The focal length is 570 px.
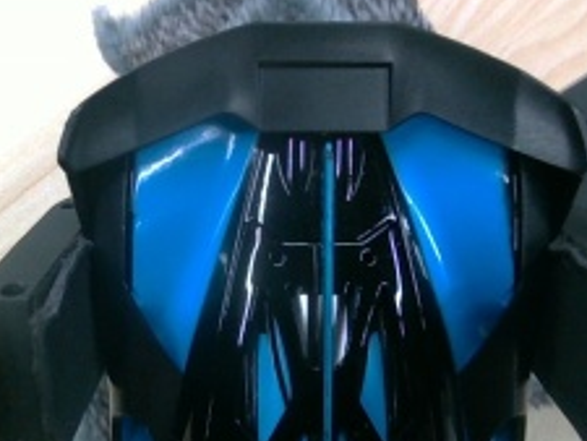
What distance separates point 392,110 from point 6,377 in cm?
5.8

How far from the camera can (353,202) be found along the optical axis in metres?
0.077

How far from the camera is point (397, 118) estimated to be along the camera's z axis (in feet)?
0.240

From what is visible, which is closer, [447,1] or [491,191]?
[491,191]

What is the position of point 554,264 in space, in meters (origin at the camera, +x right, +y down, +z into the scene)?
(0.035, 0.006, 0.080)

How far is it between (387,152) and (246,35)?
0.079ft

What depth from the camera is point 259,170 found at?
7.6 cm

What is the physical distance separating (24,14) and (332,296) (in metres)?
0.222

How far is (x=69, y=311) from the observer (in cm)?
7.2

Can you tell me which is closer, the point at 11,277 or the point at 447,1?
the point at 11,277

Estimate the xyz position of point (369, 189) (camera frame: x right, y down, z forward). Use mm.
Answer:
(10, -4, 76)

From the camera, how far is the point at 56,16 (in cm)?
23.6

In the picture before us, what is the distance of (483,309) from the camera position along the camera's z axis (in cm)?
7.9

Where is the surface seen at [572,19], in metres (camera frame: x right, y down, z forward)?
(0.135, -0.097, 0.277)

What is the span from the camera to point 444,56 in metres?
0.074

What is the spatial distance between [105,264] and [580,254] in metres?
0.064

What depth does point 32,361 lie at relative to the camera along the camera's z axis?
0.216 feet

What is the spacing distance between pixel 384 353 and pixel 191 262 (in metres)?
0.029

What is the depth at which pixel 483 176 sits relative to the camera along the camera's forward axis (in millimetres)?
76

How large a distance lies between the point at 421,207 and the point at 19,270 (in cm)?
5.3

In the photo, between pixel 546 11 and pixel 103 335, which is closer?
pixel 103 335
